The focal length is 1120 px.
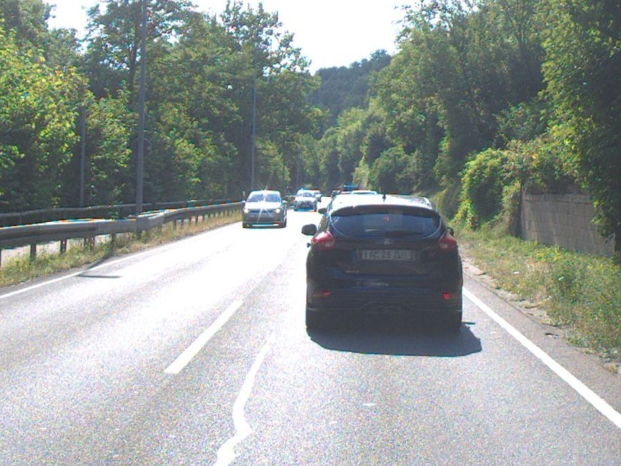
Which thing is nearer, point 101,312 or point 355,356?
point 355,356

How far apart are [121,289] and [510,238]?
1712cm

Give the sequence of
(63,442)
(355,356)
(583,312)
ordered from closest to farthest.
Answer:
(63,442), (355,356), (583,312)

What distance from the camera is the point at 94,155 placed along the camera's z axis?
37881 millimetres

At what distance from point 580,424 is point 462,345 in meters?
3.99

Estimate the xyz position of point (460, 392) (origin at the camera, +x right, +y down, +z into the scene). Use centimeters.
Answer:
(117, 118, 867)

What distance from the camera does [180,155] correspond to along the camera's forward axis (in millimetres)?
57637

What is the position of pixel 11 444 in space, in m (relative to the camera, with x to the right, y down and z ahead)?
(-1.82, 1.23, 7.02)

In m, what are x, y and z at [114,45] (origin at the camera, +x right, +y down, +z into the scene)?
(-10.28, -9.35, 59.06)

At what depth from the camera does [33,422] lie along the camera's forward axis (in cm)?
748

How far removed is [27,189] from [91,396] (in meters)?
24.2

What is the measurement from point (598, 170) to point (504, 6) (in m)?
40.5

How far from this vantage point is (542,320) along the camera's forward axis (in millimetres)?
13708

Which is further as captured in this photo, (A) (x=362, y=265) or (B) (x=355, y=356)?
(A) (x=362, y=265)

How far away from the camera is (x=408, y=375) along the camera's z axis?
9284 millimetres

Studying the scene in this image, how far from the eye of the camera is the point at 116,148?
1708 inches

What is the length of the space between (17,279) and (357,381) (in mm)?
10533

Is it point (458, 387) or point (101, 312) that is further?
point (101, 312)

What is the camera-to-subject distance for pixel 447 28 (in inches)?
2217

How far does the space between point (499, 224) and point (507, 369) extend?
25361 millimetres

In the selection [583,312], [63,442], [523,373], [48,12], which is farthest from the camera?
[48,12]

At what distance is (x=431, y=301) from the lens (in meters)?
11.8

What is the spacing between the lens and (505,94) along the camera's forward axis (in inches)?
2145
